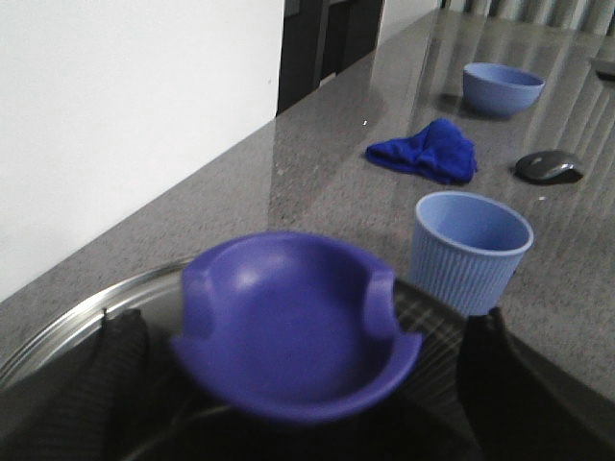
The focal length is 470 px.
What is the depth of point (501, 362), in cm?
9.6
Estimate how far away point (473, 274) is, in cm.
32.0
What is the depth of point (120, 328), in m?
0.098
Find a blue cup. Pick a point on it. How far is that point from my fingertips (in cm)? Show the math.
Where the fingertips would meet: pixel (306, 345), depth ≈ 11.6 cm
Blue cup: pixel (468, 274), depth ≈ 32.1 cm
Ahead = object depth - fingertip depth = 32.1 - 11.6 = 20.5 cm
Right of the fingertips ≈ 10.9 cm
Down from the fingertips ≈ 1.0 cm
Straight-line distance = sqrt(ahead^2 + right^2 + down^2) = sqrt(20.5^2 + 10.9^2 + 1.0^2) = 23.2 cm
